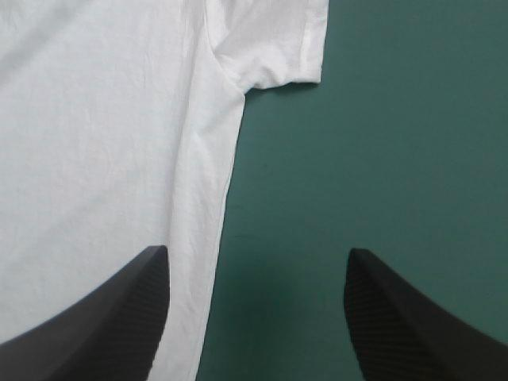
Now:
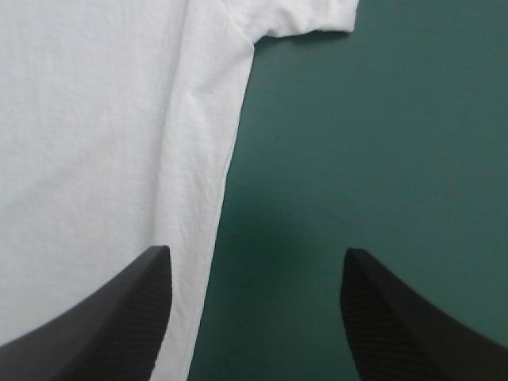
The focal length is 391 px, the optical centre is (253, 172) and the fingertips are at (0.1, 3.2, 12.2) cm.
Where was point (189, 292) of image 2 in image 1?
[198, 292]
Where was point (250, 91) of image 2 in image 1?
[243, 132]
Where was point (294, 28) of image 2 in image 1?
[274, 82]
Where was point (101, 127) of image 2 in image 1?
[127, 162]
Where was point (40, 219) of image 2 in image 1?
[78, 238]
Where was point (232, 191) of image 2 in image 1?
[232, 210]
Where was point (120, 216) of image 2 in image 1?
[142, 233]
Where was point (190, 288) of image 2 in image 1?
[199, 289]
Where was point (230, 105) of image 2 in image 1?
[227, 141]
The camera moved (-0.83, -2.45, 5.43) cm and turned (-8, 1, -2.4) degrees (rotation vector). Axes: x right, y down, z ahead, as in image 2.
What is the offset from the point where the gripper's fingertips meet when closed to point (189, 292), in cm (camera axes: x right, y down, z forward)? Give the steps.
In image 1: (198, 292)
Lens distortion: small
Without the rotation = (198, 292) rotated by (8, -1, 2.4) degrees = (189, 232)
Shift in y = 232 - 292 = -60 px
Pixels from centre = 232 - 172 = 60 px
Depth = (focal length * move down - pixels from centre * move ahead) / shift = (391 * (-2.45) - 60 * 5.43) / (-60) = (-957.95 - 325.8) / (-60) = -1283.75 / (-60) = 21.4 cm
Right of the camera = (x - centre x) * depth / focal length = (189 - 253) * 21.4 / 391 = -3.5 cm
Down from the camera = (y - centre y) * depth / focal length = (292 - 172) * 21.4 / 391 = 6.6 cm
Offset = (right, down, depth) - fingertips = (-3.5, 6.6, 21.4) - (0.1, 3.2, 12.2) = (-3.6, 3.4, 9.2) cm
Would closing now pinch that exact spot? no
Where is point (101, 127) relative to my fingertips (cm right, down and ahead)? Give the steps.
In image 1: (127, 162)
Lens distortion: small
Without the rotation = (127, 162) rotated by (8, -1, 2.4) degrees = (119, 101)
Shift in y = 101 - 127 = -26 px
Pixels from centre = 101 - 172 = -71 px
Depth = (focal length * move down - pixels from centre * move ahead) / shift = (391 * (-2.45) - (-71) * 5.43) / (-26) = (-957.95 - (-385.53)) / (-26) = -572.42 / (-26) = 22.0 cm
Right of the camera: about -8.4 cm
Down from the camera: about -2.5 cm
Offset = (right, down, depth) - fingertips = (-8.4, -2.5, 22.0) - (0.1, 3.2, 12.2) = (-8.5, -5.7, 9.8) cm
Would closing now pinch that exact spot? no
